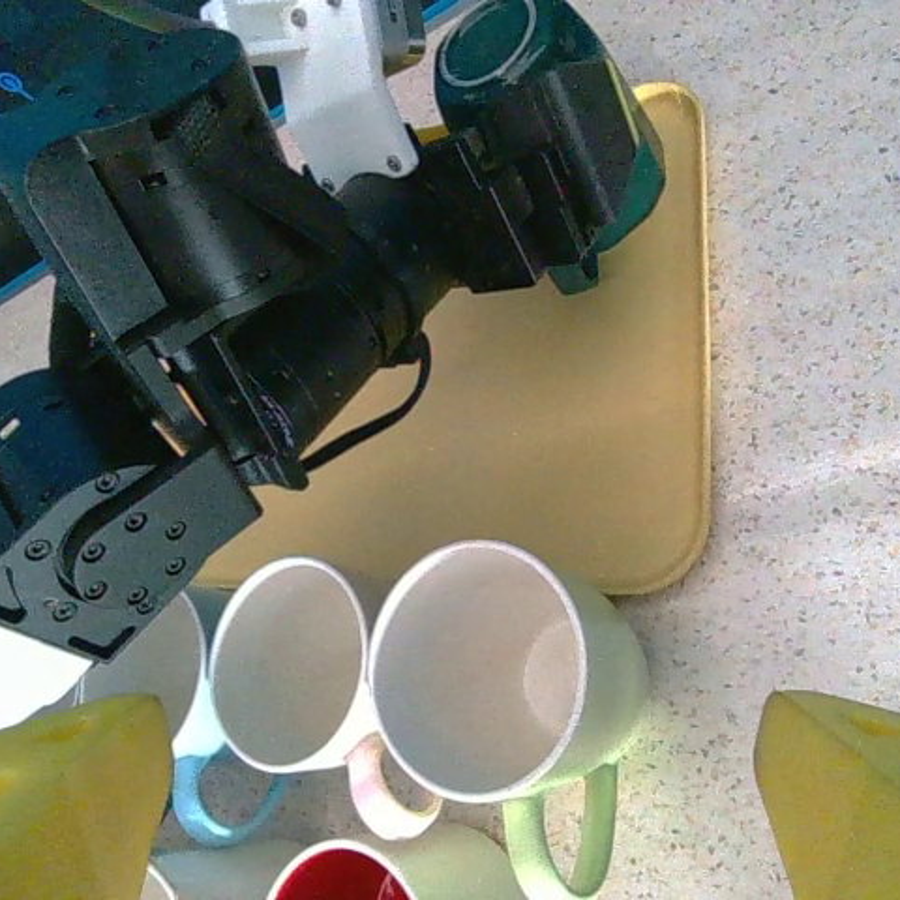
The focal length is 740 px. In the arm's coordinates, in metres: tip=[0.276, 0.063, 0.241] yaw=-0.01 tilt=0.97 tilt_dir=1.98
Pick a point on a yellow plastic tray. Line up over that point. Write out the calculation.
Yellow plastic tray: pixel (554, 439)
Going straight down, the gripper lands at: (774, 746)
Error right in the image ≈ -0.078 m
Error up in the image ≈ 0.142 m
Image right, in the arm's axes = (cos(yaw), sin(yaw)) = (cos(-0.01), sin(-0.01)) = (1.000, -0.010)
Image up, in the arm's axes = (-sin(yaw), cos(yaw)) = (0.010, 1.000)
Move = error right × image right + error up × image up = -0.078 × (1.000, -0.010) + 0.142 × (0.010, 1.000) = (-0.077, 0.143) m
Target = tip + move = (0.276, 0.063) + (-0.077, 0.143) = (0.199, 0.206) m
Distance to move = √((-0.077)² + 0.143²) = 0.162 m
Lined up already (within 0.02 m)? 0.162 ≥ 0.02, so no
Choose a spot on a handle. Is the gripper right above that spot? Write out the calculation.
Handle: pixel (392, 820)
Going straight down, the gripper lands at: (774, 746)
Error right in the image ≈ -0.116 m
Error up in the image ≈ -0.023 m
Image right, in the arm's axes = (cos(yaw), sin(yaw)) = (cos(-0.01), sin(-0.01)) = (1.000, -0.010)
Image up, in the arm's axes = (-sin(yaw), cos(yaw)) = (0.010, 1.000)
Move = error right × image right + error up × image up = -0.116 × (1.000, -0.010) + (-0.023) × (0.010, 1.000) = (-0.116, -0.022) m
Target = tip + move = (0.276, 0.063) + (-0.116, -0.022) = (0.160, 0.041) m
Distance to move = √((-0.116)² + (-0.022)²) = 0.118 m
Lined up (within 0.02 m)? 0.118 ≥ 0.02, so no
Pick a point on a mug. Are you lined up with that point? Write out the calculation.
Mug: pixel (509, 674)
Going straight down, the gripper lands at: (774, 746)
Error right in the image ≈ -0.107 m
Error up in the image ≈ 0.033 m
Image right, in the arm's axes = (cos(yaw), sin(yaw)) = (cos(-0.01), sin(-0.01)) = (1.000, -0.010)
Image up, in the arm's axes = (-sin(yaw), cos(yaw)) = (0.010, 1.000)
Move = error right × image right + error up × image up = -0.107 × (1.000, -0.010) + 0.033 × (0.010, 1.000) = (-0.107, 0.034) m
Target = tip + move = (0.276, 0.063) + (-0.107, 0.034) = (0.169, 0.097) m
Distance to move = √((-0.107)² + 0.034²) = 0.112 m
Lined up (within 0.02 m)? 0.112 ≥ 0.02, so no
